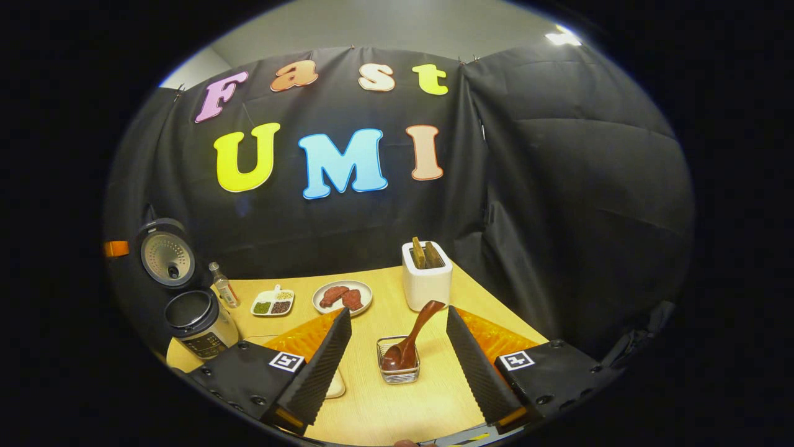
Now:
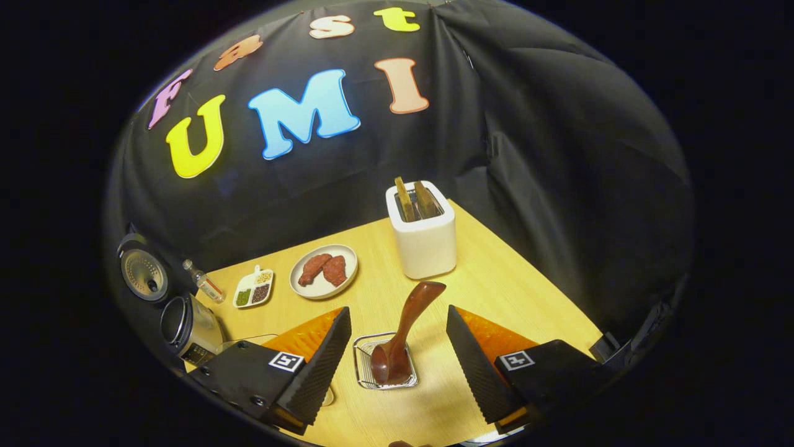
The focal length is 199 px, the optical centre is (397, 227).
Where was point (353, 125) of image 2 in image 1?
[381, 185]
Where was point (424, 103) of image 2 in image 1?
[439, 172]
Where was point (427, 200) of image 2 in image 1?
[435, 256]
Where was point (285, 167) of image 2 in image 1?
[319, 208]
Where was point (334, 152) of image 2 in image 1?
[361, 205]
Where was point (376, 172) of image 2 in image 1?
[392, 228]
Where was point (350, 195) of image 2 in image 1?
[368, 243]
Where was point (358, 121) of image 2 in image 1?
[386, 182]
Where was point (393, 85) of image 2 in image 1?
[417, 153]
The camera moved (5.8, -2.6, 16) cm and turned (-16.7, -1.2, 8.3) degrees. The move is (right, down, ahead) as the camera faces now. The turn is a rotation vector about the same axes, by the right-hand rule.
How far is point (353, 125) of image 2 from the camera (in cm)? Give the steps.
In image 1: (381, 185)
Lens distortion: too large to triangulate
Depth ≈ 60.6 cm
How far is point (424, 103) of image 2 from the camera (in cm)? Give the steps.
In image 1: (439, 172)
Lens distortion: too large to triangulate
Depth ≈ 65.3 cm
